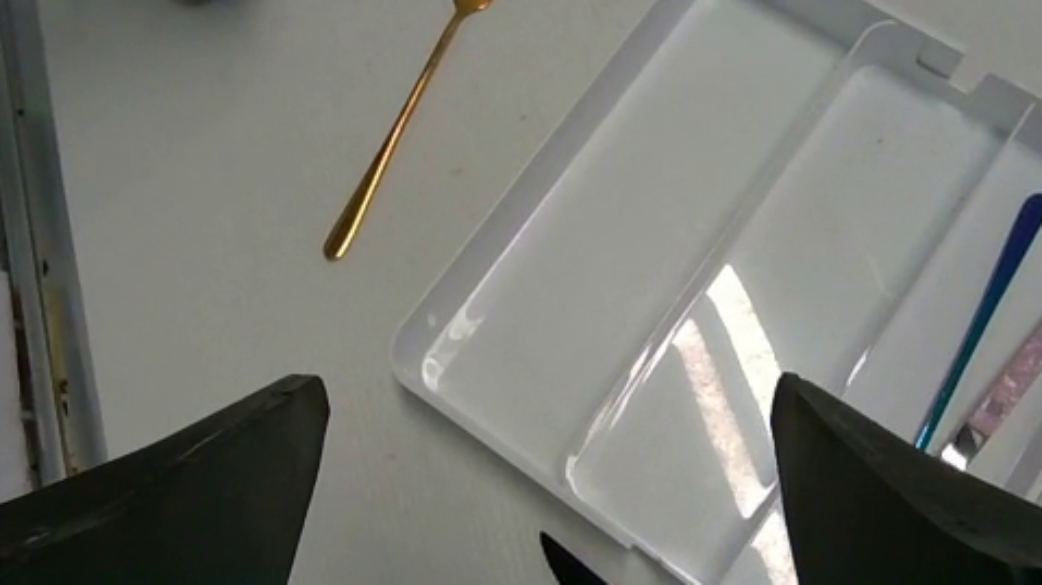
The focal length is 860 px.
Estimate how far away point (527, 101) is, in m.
0.442
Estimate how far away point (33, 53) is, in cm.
48.6
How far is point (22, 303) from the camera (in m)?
0.443
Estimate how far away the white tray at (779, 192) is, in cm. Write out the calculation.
Actual span: about 26.8 cm
Opposite edges: (678, 575), (1009, 85)
Span in pixels = sqrt((1009 - 678)^2 + (575 - 85)^2) = 591 px
Distance from the camera = focal length * actual span / span in pixels = 860 * 26.8 / 591 = 39.0 cm
